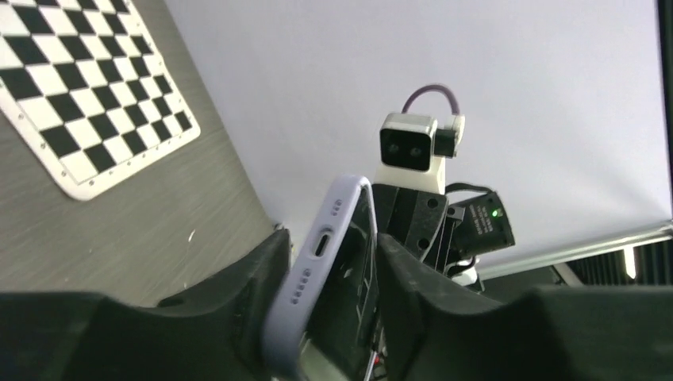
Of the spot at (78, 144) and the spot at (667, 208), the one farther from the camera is the spot at (667, 208).
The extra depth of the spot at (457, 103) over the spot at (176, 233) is twenty centimetres.
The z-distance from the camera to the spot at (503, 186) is eighty-three centimetres.
